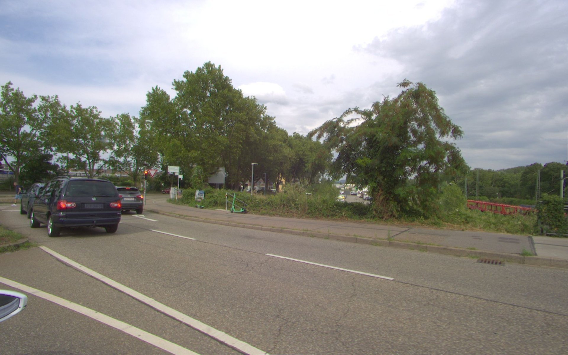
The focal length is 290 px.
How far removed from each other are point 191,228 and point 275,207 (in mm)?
6488

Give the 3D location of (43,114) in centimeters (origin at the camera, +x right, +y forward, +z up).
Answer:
(-3585, 4321, 976)

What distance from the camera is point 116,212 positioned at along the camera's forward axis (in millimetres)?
9090

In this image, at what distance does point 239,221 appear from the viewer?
13.2m

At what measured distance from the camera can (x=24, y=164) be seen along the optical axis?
4585 centimetres

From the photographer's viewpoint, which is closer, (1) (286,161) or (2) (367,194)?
(2) (367,194)

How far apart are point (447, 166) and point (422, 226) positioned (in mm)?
2376

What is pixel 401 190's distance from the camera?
1189 centimetres

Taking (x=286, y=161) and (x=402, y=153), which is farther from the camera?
(x=286, y=161)

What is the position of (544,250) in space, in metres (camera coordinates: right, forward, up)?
(6.27, 7.01, -1.57)

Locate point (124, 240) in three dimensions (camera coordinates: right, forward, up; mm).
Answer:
(-4449, 8087, -1533)

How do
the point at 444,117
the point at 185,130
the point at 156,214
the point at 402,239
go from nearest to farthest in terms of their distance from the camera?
the point at 402,239, the point at 444,117, the point at 156,214, the point at 185,130

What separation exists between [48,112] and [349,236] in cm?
5158

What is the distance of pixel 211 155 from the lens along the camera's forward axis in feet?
149

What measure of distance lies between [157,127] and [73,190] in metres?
38.2

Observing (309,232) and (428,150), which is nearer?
(309,232)

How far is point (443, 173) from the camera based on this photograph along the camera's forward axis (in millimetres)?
11325

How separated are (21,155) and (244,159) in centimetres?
3505

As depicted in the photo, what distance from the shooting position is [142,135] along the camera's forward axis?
61472mm

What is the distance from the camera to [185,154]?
142 feet

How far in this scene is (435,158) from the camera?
1111cm

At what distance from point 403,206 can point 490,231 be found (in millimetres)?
3474

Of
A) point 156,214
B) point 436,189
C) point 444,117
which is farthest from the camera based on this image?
point 156,214
